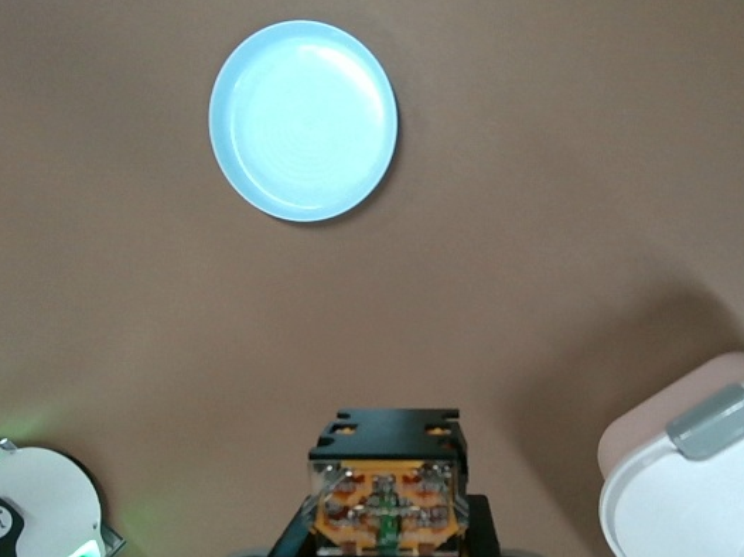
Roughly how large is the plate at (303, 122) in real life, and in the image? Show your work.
Physical size ≈ 18.9 cm
Opposite edges: (234, 52), (373, 191)
Apparent size = √((373 - 234)² + (191 - 52)²) = 197 px
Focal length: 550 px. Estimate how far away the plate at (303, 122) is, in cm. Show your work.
Depth = focal length · physical size / apparent size = 550 · 18.9 / 197 = 52.8 cm
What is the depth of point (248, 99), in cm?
54.4
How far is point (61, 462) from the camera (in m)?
0.625
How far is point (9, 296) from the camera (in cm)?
60.8
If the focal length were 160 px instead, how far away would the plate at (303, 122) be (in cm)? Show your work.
Depth = focal length · physical size / apparent size = 160 · 18.9 / 197 = 15.4 cm
